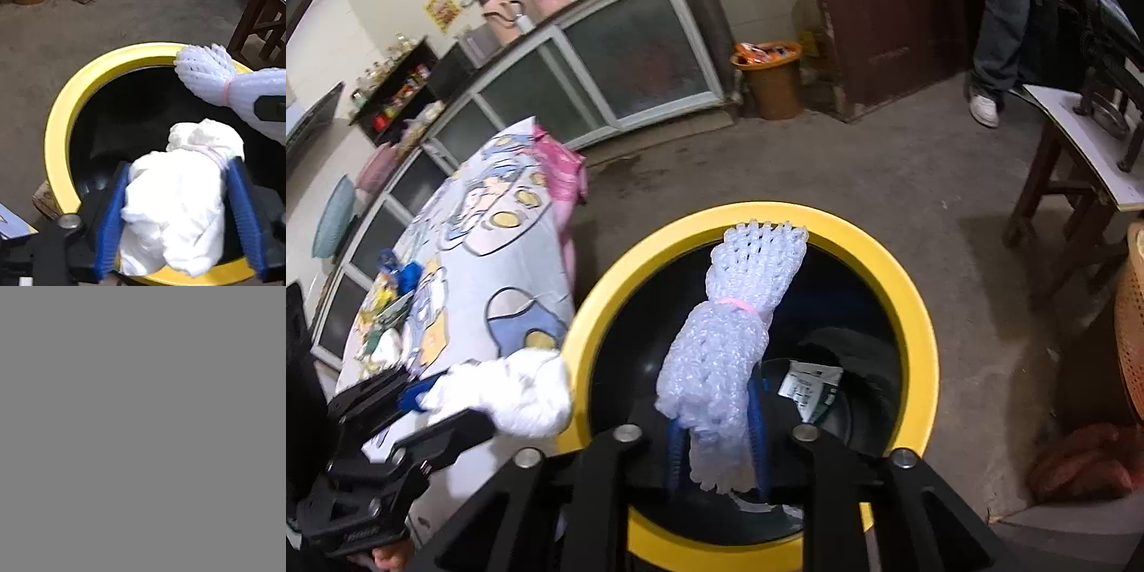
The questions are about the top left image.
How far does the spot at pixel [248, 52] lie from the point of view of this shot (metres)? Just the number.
1.125
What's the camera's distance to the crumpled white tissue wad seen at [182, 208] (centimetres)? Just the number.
10.3
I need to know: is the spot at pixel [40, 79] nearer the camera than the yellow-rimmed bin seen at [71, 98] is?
No
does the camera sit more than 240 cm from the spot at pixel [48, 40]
No
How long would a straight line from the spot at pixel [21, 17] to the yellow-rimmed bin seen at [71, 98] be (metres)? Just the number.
1.039
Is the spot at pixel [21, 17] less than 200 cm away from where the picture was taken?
Yes
